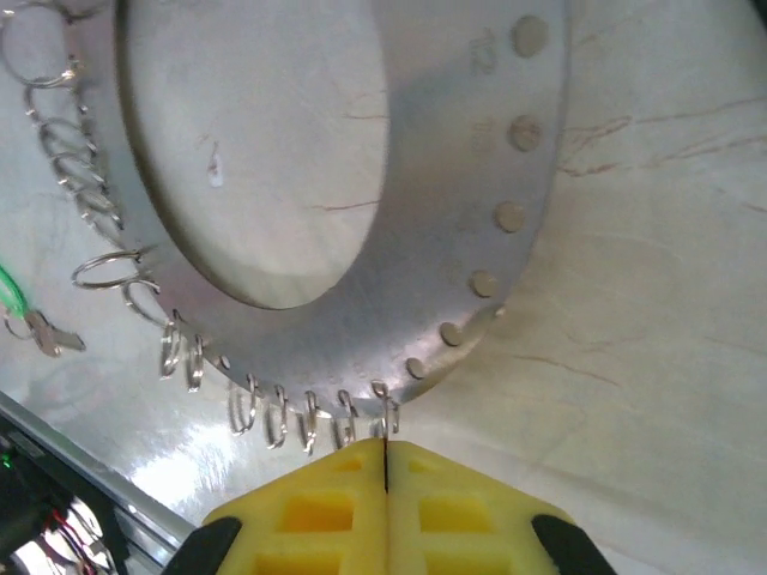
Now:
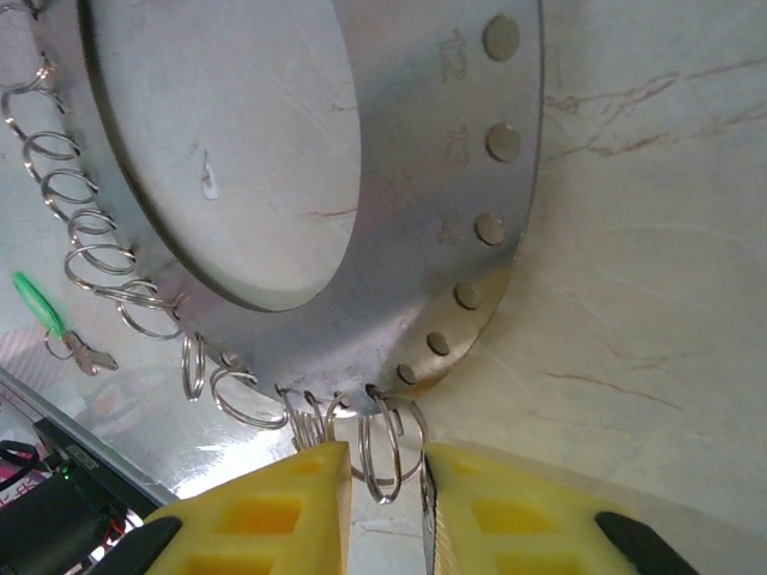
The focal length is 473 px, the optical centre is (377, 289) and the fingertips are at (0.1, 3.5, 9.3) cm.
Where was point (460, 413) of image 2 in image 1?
[435, 393]
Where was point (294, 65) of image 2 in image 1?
[313, 75]
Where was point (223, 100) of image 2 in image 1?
[240, 97]
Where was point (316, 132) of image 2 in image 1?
[329, 135]
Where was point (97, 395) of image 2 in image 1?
[54, 377]
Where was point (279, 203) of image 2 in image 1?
[284, 195]
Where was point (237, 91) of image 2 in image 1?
[256, 91]
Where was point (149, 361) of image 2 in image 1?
[121, 342]
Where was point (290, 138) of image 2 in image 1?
[302, 138]
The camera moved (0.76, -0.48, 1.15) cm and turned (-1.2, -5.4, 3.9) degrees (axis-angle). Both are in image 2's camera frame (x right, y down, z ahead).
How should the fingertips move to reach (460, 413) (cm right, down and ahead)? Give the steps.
In image 1: (435, 393)
Lens distortion: small
With the camera's turn undone = (435, 393) rotated by (1.2, 5.4, -3.9) degrees = (487, 379)
Disparity in y = 379 - 413 = -34 px
Pixels from centre = 379 - 289 = 90 px
Depth = (focal length · move down - pixels from centre · move ahead) / disparity = (473 · (-0.48) - 90 · 1.15) / (-34) = (-227.04 - 103.5) / (-34) = -330.54 / (-34) = 9.7 cm
Right of the camera = (x - centre x) · depth / focal length = (460 - 377) · 9.7 / 473 = 1.7 cm
Down from the camera = (y - centre y) · depth / focal length = (413 - 289) · 9.7 / 473 = 2.5 cm
Offset = (right, down, depth) - fingertips = (1.7, 2.5, 9.7) - (0.1, 3.5, 9.3) = (1.6, -1.0, 0.4) cm
Is that point where the fingertips would close? maybe
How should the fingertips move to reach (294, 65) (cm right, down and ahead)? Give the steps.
In image 1: (313, 75)
Lens distortion: small
With the camera's turn undone = (313, 75) rotated by (1.2, 5.4, -3.9) degrees = (343, 68)
Disparity in x = 343 - 294 = 49 px
Pixels from centre = 343 - 377 = -34 px
Depth = (focal length · move right - pixels from centre · move ahead) / disparity = (473 · 0.76 - (-34) · 1.15) / 49 = (359.48 - (-39.1)) / 49 = 398.58 / 49 = 8.1 cm
Right of the camera = (x - centre x) · depth / focal length = (294 - 377) · 8.1 / 473 = -1.4 cm
Down from the camera = (y - centre y) · depth / focal length = (65 - 289) · 8.1 / 473 = -3.8 cm
Offset = (right, down, depth) - fingertips = (-1.4, -3.8, 8.1) - (0.1, 3.5, 9.3) = (-1.5, -7.3, -1.2) cm
Is that point where the fingertips would close? no
